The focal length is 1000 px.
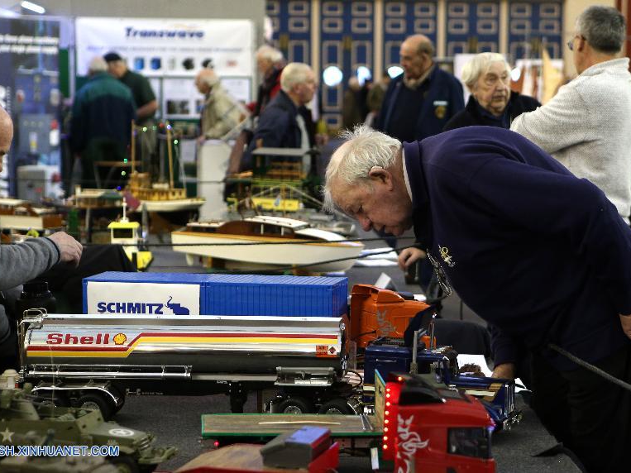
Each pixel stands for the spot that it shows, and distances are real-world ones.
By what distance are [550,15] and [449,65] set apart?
14.2 feet

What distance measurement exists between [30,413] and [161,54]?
10035mm

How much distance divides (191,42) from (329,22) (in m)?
11.6

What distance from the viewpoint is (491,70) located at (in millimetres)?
4976

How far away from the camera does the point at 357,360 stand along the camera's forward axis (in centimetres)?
307

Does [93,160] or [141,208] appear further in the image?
[93,160]

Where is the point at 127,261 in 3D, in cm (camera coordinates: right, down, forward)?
(-79, 11, 423)

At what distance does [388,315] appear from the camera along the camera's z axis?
3098mm

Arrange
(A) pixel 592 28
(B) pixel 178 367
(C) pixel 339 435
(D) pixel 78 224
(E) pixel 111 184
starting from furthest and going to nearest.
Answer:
(E) pixel 111 184 → (D) pixel 78 224 → (A) pixel 592 28 → (B) pixel 178 367 → (C) pixel 339 435

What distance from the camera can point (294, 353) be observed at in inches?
110

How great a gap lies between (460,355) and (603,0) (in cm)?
1625

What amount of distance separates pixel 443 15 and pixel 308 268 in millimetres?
17572

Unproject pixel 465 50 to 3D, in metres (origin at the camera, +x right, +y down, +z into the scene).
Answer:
(3.35, -4.15, 22.36)

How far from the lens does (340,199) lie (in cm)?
263

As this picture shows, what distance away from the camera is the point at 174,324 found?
9.43 feet

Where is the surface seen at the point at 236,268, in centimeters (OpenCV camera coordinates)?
(-47, 19, 592)

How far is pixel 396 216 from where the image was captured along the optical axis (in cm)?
263

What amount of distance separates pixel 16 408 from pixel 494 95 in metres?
3.48

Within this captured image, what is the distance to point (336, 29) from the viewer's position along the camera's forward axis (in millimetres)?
22810

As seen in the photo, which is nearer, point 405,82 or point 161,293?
point 161,293

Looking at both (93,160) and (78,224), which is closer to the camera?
(78,224)

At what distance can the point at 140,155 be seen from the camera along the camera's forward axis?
8.37 metres

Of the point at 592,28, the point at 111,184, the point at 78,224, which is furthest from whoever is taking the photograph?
the point at 111,184
